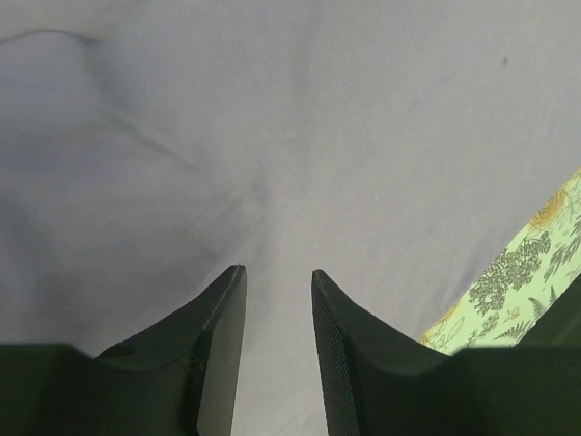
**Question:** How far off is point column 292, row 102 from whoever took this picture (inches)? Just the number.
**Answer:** 6.7

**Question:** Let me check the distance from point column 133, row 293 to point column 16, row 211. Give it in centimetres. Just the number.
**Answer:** 5.3

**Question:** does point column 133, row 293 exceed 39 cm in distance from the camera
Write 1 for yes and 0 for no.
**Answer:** 0

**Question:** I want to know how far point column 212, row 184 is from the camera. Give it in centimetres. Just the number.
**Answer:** 16.6

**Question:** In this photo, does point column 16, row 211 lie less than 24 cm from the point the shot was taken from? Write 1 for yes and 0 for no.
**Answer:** 1

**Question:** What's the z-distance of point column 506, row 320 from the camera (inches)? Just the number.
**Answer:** 12.6

